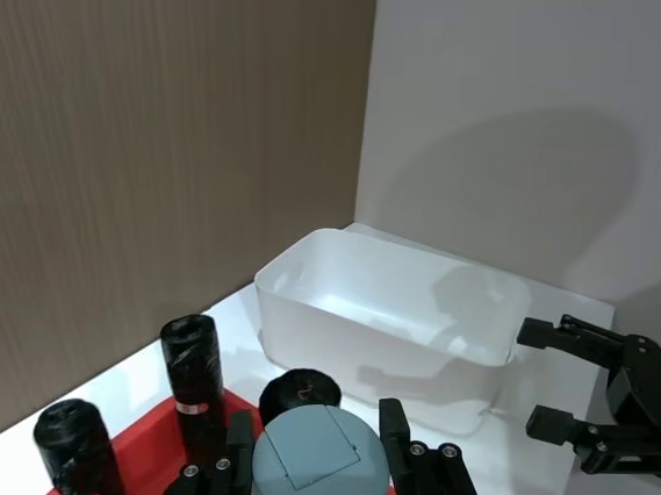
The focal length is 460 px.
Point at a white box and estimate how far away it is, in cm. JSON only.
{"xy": [414, 325], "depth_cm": 66.2}
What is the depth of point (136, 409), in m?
0.526
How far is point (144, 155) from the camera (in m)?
0.518
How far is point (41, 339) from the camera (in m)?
0.492
